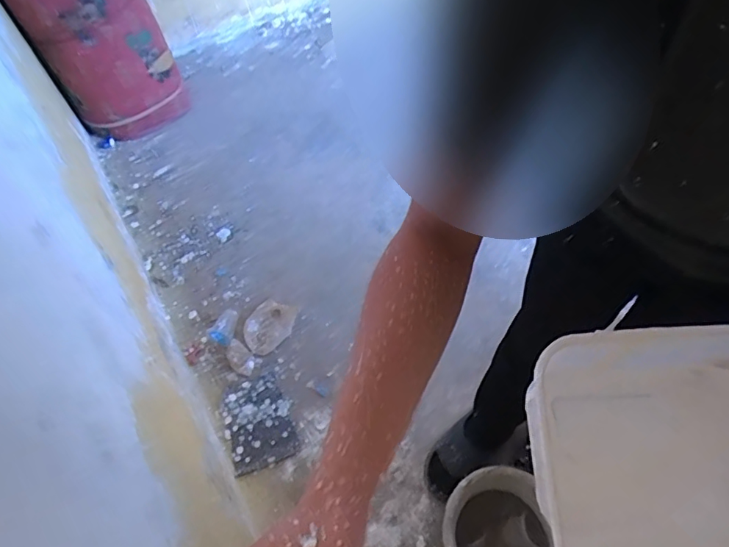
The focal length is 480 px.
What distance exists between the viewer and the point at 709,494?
0.870 ft

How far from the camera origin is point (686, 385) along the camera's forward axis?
292mm

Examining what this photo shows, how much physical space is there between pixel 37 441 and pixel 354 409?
165.3 centimetres

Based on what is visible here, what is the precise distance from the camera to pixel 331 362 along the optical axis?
129.0 centimetres

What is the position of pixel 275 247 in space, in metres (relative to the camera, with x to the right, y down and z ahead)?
(-0.271, -0.080, 1.474)

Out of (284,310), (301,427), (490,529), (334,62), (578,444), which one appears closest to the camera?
(578,444)

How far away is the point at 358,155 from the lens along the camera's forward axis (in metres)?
1.675

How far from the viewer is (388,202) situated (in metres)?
1.558

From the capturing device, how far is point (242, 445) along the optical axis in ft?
3.864

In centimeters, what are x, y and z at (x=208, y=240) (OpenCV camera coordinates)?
(-48.4, -10.4, 149.7)

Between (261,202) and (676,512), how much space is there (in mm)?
1463

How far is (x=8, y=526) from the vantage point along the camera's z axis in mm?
1577

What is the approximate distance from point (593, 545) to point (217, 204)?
150.1 cm

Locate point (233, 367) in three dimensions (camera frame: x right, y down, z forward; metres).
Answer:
(-0.347, 0.248, 1.277)

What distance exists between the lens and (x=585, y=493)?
0.260m

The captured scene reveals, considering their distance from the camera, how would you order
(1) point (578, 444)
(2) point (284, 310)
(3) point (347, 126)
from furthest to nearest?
1. (3) point (347, 126)
2. (2) point (284, 310)
3. (1) point (578, 444)

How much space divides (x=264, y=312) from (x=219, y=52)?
125.5cm

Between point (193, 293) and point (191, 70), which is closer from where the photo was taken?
point (193, 293)

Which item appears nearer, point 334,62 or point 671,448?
point 671,448

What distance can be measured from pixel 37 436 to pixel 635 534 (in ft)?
5.894

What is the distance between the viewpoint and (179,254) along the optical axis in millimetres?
1466

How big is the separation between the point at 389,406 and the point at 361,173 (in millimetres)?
1340

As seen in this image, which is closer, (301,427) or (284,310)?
(301,427)
